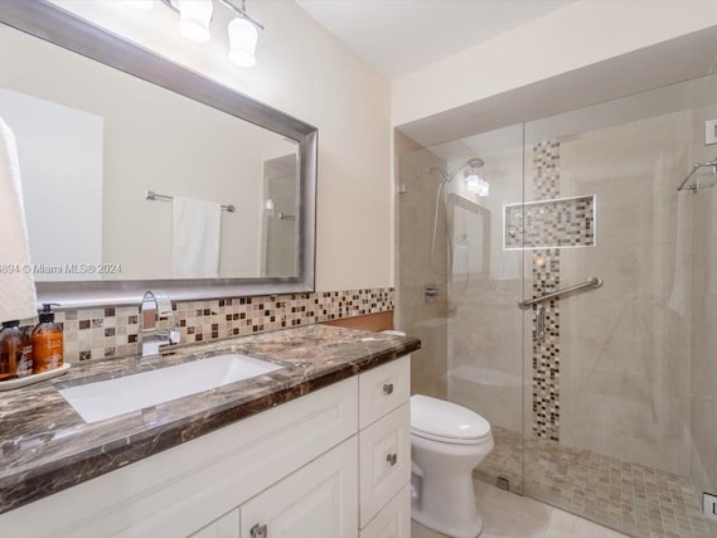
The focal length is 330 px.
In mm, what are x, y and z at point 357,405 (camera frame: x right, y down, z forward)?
(-2, 384, 927)

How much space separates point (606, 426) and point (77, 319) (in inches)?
107

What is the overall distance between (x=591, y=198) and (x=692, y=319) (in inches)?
33.8

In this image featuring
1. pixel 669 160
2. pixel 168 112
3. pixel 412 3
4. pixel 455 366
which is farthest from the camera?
pixel 455 366

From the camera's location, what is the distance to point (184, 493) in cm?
58

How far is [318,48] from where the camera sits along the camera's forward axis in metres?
1.64

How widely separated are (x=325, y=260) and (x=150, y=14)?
1089 mm

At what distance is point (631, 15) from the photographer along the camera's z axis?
1389 millimetres

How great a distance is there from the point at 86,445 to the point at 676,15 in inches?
89.4

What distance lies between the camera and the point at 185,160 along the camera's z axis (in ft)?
3.80

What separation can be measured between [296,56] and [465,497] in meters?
2.15

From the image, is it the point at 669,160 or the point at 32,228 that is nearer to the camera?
the point at 32,228

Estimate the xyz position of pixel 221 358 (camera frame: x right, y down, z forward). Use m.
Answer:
(-0.42, 0.28, 1.03)

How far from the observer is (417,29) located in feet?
5.51

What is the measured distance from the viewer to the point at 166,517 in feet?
1.82

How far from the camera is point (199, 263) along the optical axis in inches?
46.7

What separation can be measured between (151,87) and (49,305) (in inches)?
28.6

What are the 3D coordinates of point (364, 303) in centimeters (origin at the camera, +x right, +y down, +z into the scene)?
(4, 20, 189)

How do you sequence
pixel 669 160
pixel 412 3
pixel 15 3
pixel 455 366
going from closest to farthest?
pixel 15 3 → pixel 412 3 → pixel 669 160 → pixel 455 366

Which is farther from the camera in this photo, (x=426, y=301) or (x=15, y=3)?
(x=426, y=301)

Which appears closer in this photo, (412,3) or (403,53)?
(412,3)

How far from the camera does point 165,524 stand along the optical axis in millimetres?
554

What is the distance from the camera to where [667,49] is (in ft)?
4.56
